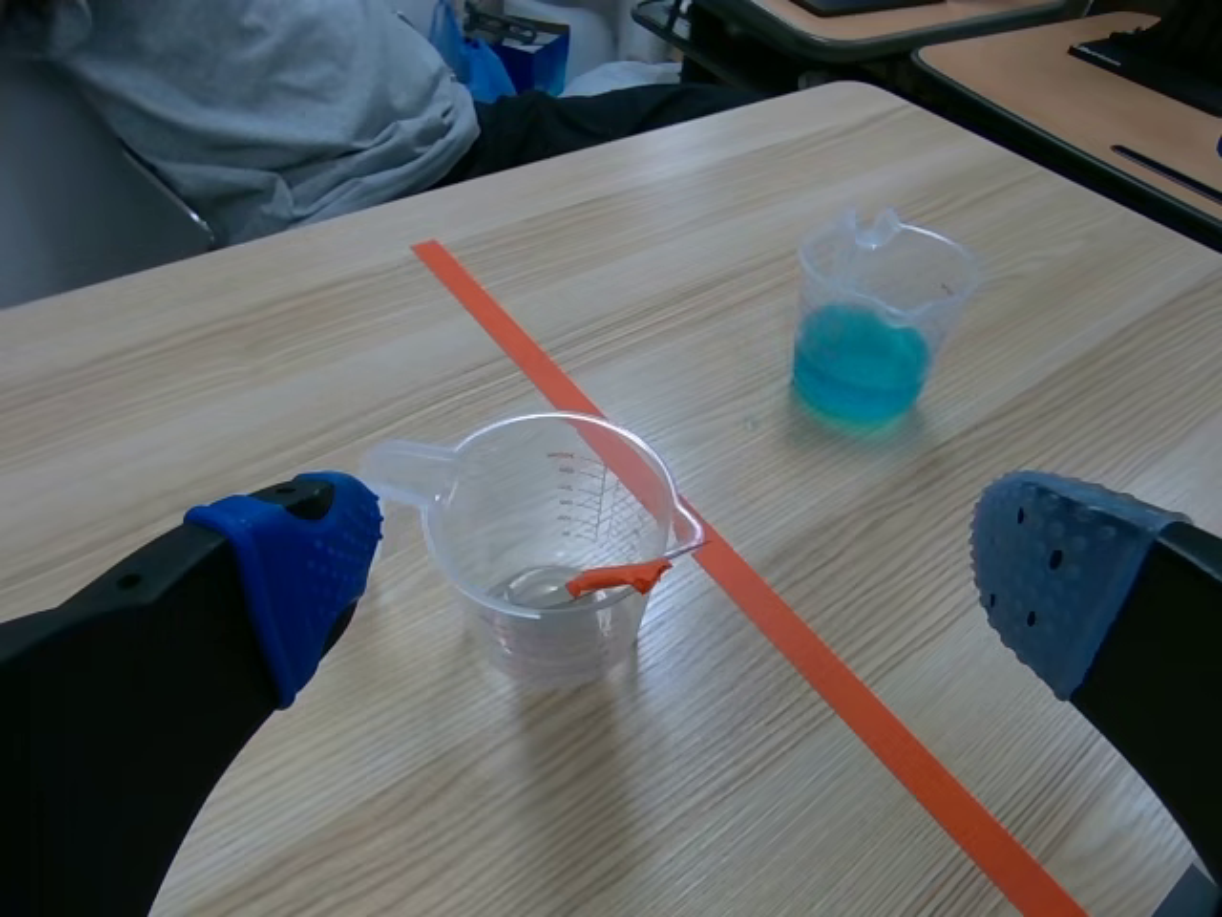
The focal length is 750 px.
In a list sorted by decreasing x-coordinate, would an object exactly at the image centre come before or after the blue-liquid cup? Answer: after
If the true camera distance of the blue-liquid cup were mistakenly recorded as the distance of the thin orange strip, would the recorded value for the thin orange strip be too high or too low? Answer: too high
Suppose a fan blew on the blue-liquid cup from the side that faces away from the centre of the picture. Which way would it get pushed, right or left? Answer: left
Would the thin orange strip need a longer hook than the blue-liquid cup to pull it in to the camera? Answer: no
